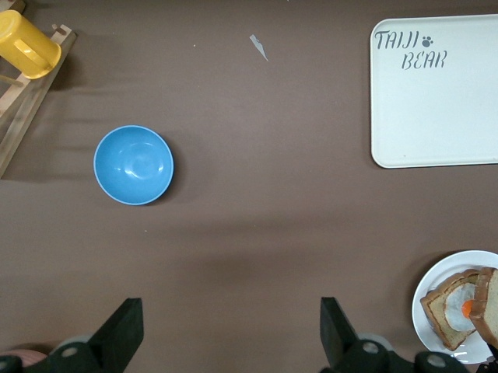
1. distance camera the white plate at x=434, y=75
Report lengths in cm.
54.6 centimetres
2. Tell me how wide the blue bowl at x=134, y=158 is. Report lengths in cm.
13.0 centimetres
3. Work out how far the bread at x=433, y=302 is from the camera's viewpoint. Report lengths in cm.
54.7 centimetres
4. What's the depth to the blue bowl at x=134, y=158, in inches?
21.3 inches
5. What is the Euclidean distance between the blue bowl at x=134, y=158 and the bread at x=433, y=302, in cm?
60.4 centimetres
